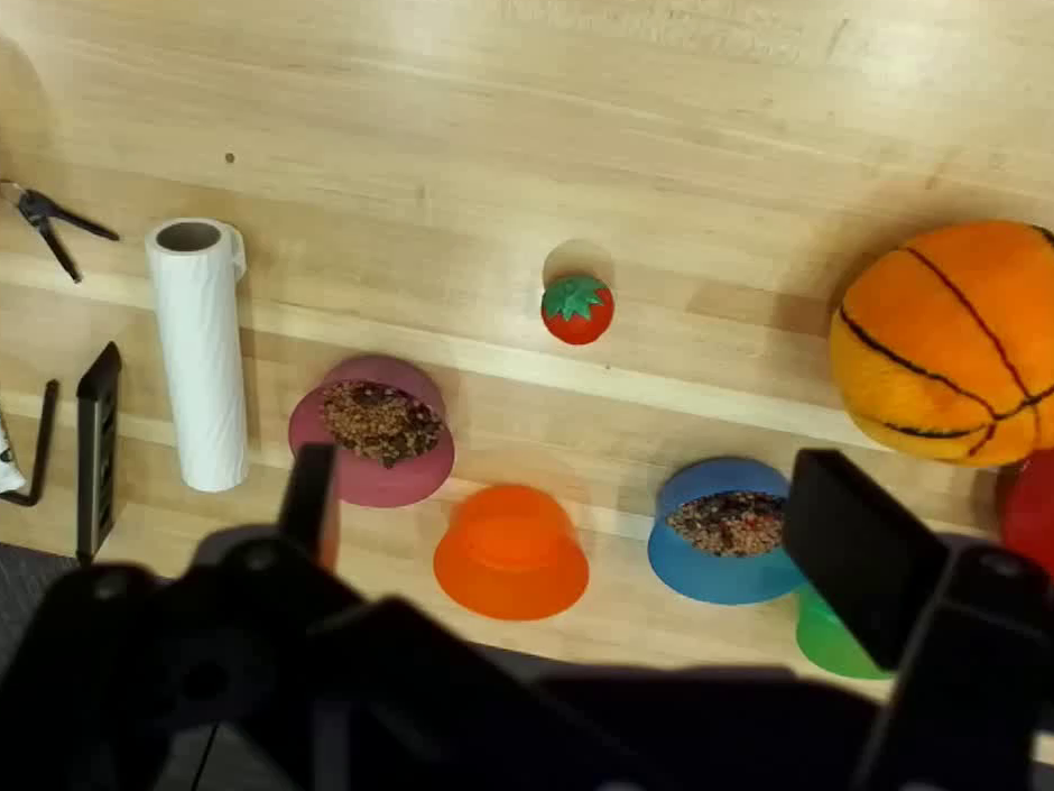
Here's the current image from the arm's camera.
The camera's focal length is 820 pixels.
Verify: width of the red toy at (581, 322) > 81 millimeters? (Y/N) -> N
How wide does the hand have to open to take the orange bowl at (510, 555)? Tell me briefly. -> Probably around 120 millimeters.
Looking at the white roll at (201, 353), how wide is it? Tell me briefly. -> I'd estimate 53 millimeters.
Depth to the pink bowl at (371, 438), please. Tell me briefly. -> 615 millimeters.
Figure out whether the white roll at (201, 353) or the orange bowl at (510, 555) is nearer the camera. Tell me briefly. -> That's the white roll.
